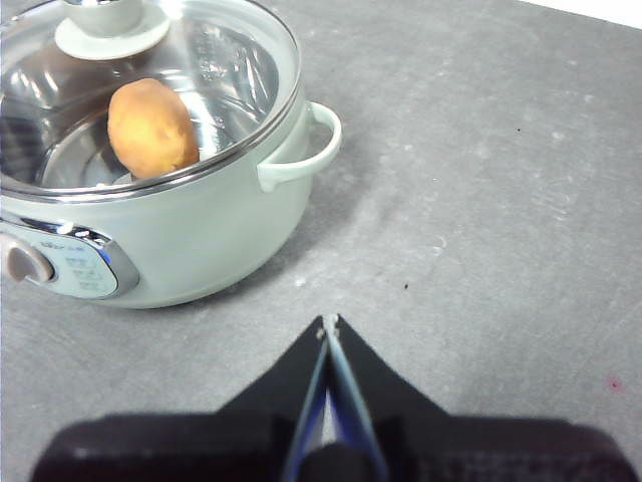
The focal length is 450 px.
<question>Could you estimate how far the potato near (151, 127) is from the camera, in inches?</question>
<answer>about 12.9 in</answer>
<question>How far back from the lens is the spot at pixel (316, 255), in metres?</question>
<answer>about 0.384 m</answer>
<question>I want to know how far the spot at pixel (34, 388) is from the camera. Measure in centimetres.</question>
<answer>about 31.4 cm</answer>
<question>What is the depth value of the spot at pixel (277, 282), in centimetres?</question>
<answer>about 36.8 cm</answer>
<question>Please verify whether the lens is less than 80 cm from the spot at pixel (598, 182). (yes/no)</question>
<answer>yes</answer>
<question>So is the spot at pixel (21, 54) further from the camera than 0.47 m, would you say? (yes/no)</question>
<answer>no</answer>
